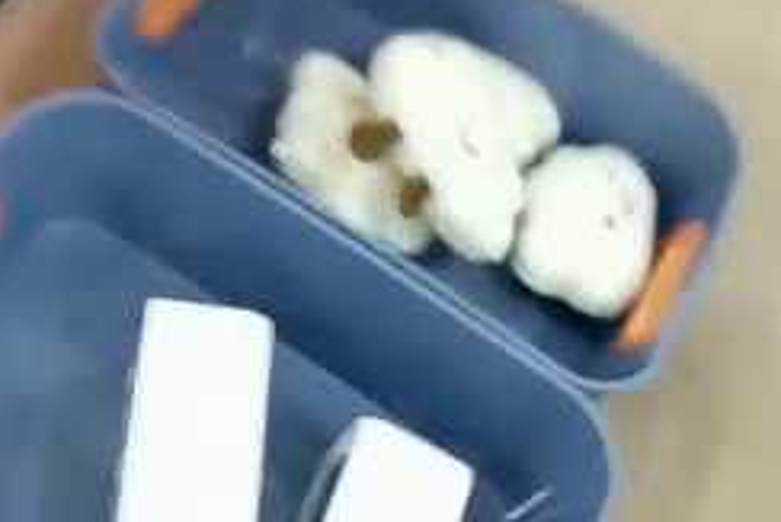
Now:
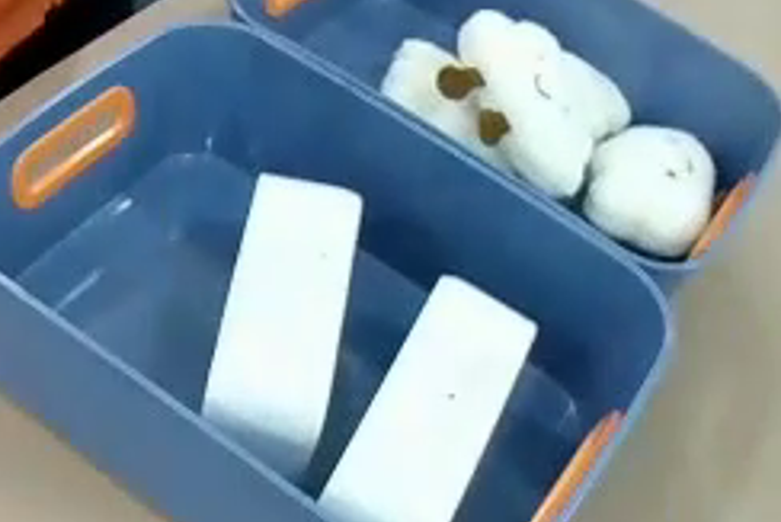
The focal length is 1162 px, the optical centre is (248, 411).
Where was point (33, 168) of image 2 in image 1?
out of view
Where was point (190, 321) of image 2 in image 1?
[79, 450]
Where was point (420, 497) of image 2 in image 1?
out of view
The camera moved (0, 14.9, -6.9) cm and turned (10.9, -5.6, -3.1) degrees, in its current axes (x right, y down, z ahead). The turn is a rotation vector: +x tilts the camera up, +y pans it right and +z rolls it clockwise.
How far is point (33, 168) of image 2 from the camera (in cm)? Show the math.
Match in image 1: out of view, so can't triangulate
Estimated depth ≈ 51.2 cm
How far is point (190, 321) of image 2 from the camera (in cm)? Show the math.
Match in image 1: (79, 450)
Lens distortion: small
Corrected for the turn = (79, 450) rotated by (-10.9, 5.6, 3.1) degrees = (183, 668)
Shift in y = 668 - 321 = 347 px
Pixels from centre = 668 - 411 = 257 px
Depth = (focal length * move down - pixels from centre * move ahead) / shift = (1162 * 14.9 - 257 * (-6.9)) / 347 = (17313.8 - (-1773.3)) / 347 = 19087.1 / 347 = 55.0 cm
